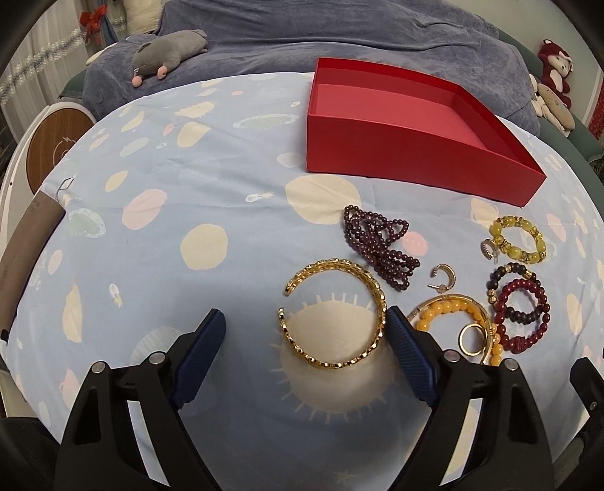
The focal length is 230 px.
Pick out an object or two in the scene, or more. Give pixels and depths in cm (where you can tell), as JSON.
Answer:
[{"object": "amber bead bracelet", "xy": [453, 314]}, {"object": "red box", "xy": [396, 151], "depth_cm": 14.9}, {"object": "patterned cloth", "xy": [189, 212], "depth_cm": 15.8}, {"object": "gold chain-link cuff", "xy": [336, 314]}, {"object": "small hoop earring", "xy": [442, 276]}]

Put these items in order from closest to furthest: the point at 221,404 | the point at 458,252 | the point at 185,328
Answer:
1. the point at 221,404
2. the point at 185,328
3. the point at 458,252

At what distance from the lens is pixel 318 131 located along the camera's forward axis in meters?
0.14

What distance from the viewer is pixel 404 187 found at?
0.555ft

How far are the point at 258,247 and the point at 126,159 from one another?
229 millimetres

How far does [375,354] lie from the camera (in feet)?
0.35

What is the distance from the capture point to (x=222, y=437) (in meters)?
0.08

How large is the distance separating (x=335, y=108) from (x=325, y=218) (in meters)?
0.18

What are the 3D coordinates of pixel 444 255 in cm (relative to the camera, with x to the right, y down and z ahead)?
(9.6, 0.7, 13.7)

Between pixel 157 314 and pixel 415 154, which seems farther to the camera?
pixel 415 154

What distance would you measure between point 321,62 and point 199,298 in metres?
0.35

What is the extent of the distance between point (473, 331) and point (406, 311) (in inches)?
2.00

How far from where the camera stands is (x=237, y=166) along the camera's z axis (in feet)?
0.60

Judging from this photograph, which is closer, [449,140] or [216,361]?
[216,361]

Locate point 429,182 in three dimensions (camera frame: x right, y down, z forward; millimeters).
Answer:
(105, -52, 168)

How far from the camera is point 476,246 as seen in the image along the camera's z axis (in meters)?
0.14

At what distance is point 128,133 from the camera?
255 millimetres

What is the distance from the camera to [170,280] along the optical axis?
0.422 feet
